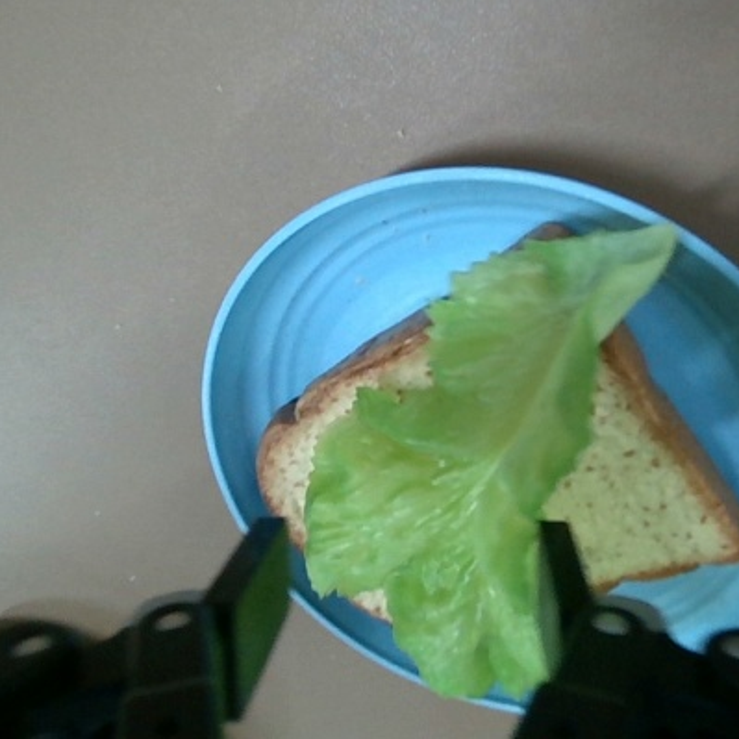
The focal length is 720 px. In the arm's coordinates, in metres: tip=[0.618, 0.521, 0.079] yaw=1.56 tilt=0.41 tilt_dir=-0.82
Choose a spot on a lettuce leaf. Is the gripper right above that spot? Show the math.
Lettuce leaf: pixel (432, 478)
Going straight down, the gripper lands at: (442, 505)
Offset right in the image ≈ -0.004 m
Offset up in the image ≈ 0.006 m
Image right, in the arm's axes = (cos(yaw), sin(yaw)) = (cos(1.56), sin(1.56)) = (0.011, 1.000)
Image up, in the arm's axes = (-sin(yaw), cos(yaw)) = (-1.000, 0.011)
Move = offset right × image right + offset up × image up = -0.004 × (0.011, 1.000) + 0.006 × (-1.000, 0.011) = (-0.006, -0.004) m
Target = tip + move = (0.618, 0.521) + (-0.006, -0.004) = (0.612, 0.517) m
Distance to move = √((-0.006)² + (-0.004)²) = 0.007 m
Lined up (within 0.02 m)? 0.007 < 0.02, so yes
